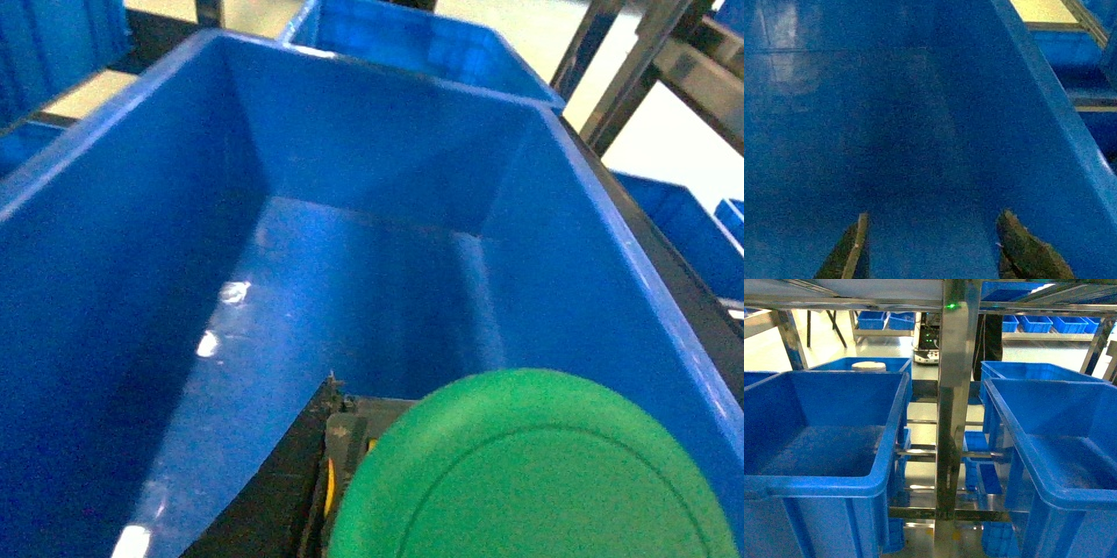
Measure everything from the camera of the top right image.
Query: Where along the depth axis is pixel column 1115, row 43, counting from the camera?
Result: About 626 millimeters
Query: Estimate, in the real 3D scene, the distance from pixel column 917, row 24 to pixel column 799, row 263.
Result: About 362 millimeters
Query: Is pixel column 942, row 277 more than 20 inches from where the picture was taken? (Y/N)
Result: N
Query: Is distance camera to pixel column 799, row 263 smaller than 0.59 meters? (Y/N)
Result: Y
